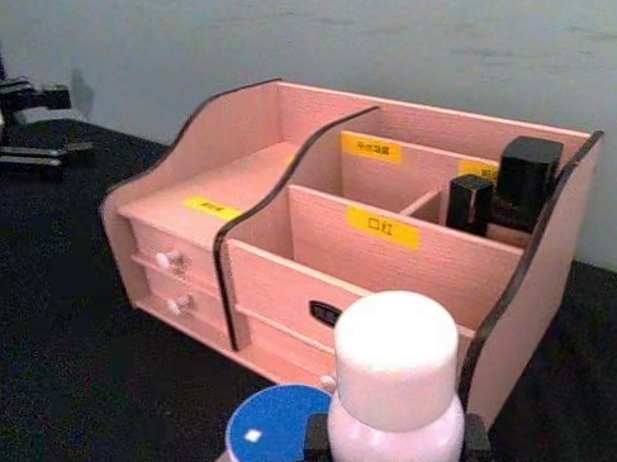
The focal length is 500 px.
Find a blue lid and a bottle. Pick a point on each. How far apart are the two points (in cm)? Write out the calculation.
Blue lid: at (266, 428), depth ≈ 22.2 cm
Bottle: at (395, 418), depth ≈ 12.9 cm
Gap across the image ≈ 6.2 cm
Depth gap = 22.2 − 12.9 = 9.3 cm
Distance = √(gap across the image² + depth gap²) = √(6.2² + 9.3²) = 11.2 cm
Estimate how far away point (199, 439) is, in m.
0.283
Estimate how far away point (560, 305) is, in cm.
38.8
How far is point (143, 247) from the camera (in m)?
0.360
